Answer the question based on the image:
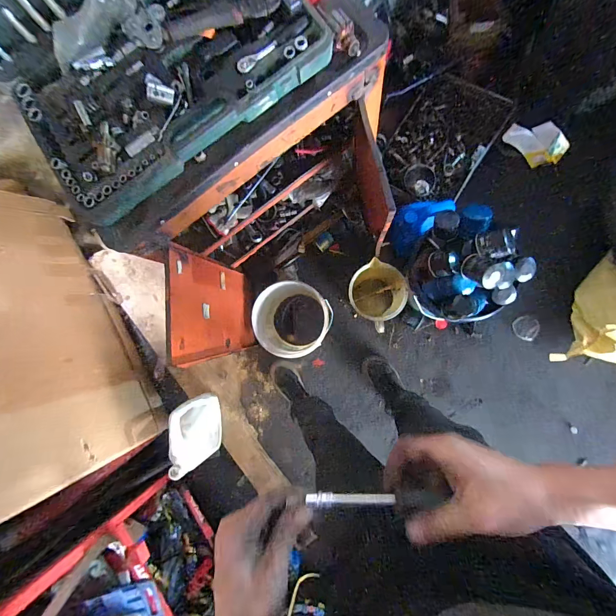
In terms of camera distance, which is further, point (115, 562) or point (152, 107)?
point (115, 562)

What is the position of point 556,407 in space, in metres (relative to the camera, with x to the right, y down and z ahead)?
(0.987, 0.394, 1.288)

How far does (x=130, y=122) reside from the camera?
1.972 ft

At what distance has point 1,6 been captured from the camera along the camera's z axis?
1.835 feet

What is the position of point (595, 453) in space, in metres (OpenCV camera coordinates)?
(1.123, 0.569, 1.271)

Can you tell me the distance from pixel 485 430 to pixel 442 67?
1.471 meters

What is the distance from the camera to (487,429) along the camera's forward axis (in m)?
1.343

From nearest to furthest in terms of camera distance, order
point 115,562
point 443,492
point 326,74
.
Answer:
point 443,492
point 326,74
point 115,562

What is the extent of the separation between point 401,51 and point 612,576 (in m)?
2.250

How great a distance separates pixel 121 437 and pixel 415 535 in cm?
129.0

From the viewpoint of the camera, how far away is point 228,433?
1.408 meters

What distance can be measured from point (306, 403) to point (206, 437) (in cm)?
40.9

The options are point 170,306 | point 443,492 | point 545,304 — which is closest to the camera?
point 443,492

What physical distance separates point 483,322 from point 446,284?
52.8cm

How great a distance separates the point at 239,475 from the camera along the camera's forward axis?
4.537 ft

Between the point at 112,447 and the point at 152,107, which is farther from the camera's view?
the point at 112,447

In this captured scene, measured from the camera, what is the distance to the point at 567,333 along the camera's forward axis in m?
1.240

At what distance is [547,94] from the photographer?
1.088 m

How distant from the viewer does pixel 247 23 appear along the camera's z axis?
0.556m

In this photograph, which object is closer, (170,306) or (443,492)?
(443,492)

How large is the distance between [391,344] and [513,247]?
2.068 feet

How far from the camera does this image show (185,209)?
642 mm

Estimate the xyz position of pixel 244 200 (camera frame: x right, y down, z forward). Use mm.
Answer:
(-169, -282, 845)
